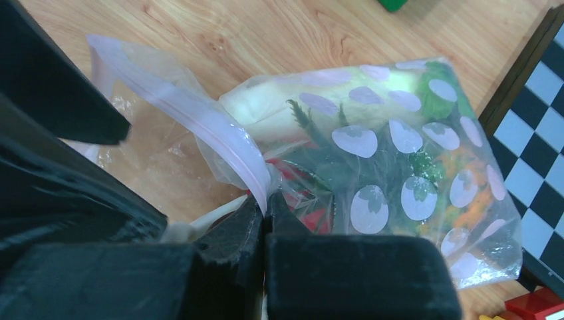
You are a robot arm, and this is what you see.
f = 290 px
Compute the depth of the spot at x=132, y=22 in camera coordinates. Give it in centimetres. 27.3 centimetres
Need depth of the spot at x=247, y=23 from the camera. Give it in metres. 0.293 metres
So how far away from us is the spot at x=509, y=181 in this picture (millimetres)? 282 millimetres
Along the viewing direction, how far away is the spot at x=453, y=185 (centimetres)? 19.6 centimetres
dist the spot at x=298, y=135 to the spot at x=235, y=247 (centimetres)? 11.8 centimetres
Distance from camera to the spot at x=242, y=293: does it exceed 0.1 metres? no
